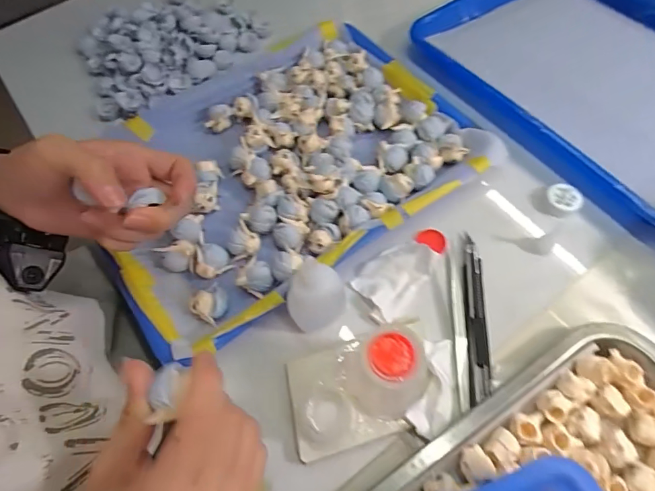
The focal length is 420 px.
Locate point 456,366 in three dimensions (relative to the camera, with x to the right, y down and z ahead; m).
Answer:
(0.096, 0.090, 0.312)

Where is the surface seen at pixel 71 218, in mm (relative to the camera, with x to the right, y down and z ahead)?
(-159, -17, 260)

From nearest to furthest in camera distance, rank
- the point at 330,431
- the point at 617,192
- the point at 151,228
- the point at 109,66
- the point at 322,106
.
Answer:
the point at 151,228
the point at 330,431
the point at 617,192
the point at 322,106
the point at 109,66

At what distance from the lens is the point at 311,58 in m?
0.45

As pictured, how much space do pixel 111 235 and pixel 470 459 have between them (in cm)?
26.8

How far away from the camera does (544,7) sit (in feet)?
1.62

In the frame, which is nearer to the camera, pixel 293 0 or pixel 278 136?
pixel 278 136

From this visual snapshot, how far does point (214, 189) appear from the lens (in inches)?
14.96

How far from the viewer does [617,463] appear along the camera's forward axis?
0.27 m

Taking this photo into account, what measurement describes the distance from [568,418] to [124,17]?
58.2cm

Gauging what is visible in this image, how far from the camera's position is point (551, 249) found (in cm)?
35.5

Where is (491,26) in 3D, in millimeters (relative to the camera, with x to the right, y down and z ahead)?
(191, -255, 489)

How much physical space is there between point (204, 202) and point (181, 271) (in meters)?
0.06

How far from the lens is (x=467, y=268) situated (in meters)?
0.35

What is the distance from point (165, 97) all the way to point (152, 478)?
38.2 cm

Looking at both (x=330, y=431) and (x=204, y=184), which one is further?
(x=204, y=184)

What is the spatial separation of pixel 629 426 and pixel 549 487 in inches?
3.61

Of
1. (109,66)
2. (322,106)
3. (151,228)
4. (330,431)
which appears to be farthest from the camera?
(109,66)

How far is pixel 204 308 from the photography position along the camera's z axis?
0.32 m

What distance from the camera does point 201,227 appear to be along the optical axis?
0.37 m

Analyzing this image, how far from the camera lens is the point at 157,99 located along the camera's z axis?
0.44 metres

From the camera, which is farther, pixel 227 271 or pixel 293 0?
pixel 293 0

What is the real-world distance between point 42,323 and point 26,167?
3.87 inches
